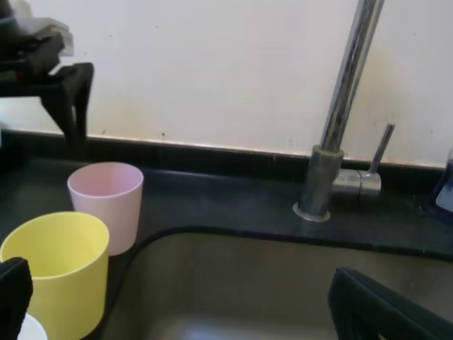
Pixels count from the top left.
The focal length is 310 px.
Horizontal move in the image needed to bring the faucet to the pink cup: left.
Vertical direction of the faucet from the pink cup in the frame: up
